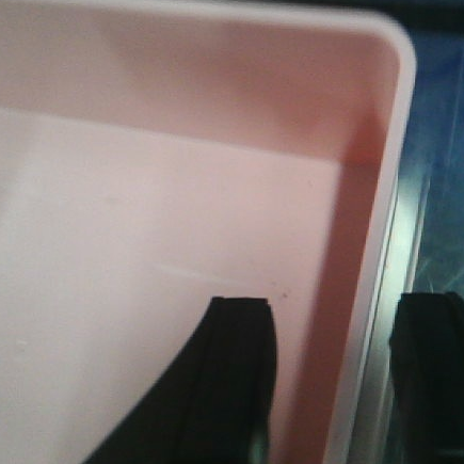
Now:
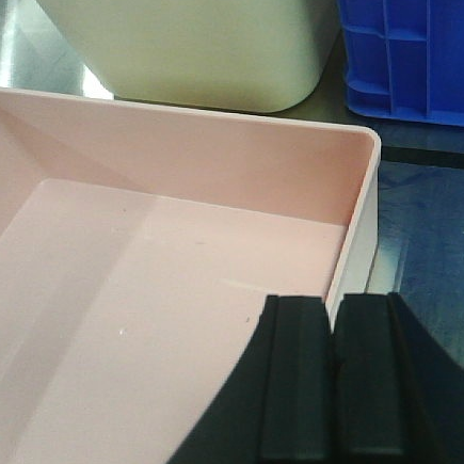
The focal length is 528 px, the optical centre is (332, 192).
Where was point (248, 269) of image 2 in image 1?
[193, 244]
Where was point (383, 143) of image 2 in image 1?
[401, 1]
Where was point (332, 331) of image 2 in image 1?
on the gripper
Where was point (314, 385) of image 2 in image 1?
on the gripper
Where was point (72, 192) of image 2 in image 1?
out of view
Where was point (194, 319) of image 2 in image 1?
[120, 330]
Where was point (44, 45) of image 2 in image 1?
out of view
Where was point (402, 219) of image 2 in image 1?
[436, 144]
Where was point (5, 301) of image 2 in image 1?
out of view
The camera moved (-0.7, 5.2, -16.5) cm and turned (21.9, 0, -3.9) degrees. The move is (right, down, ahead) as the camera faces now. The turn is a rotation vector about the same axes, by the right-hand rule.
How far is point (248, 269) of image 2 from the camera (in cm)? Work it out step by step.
Same point in image 1: (193, 244)
Lens distortion: small
Without the rotation = (193, 244) rotated by (-21.9, 0, 3.9) degrees = (166, 455)
Parallax in y = 455 - 269 = 186 px
Pixels from centre = 455 - 192 = 263 px
Depth = (focal length * move down - pixels from centre * move ahead) / parallax = (528 * 5.2 - 263 * (-16.5)) / 186 = (2745.6 - (-4339.5)) / 186 = 7085.1 / 186 = 38.1 cm
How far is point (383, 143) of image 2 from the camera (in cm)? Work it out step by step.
Same point in image 1: (401, 1)
Lens distortion: small
Without the rotation = (401, 1) rotated by (-21.9, 0, 3.9) degrees = (402, 215)
Parallax in y = 215 - 143 = 72 px
Pixels from centre = 215 - 192 = 23 px
Depth = (focal length * move down - pixels from centre * move ahead) / parallax = (528 * 5.2 - 23 * (-16.5)) / 72 = (2745.6 - (-379.5)) / 72 = 3125.1 / 72 = 43.4 cm
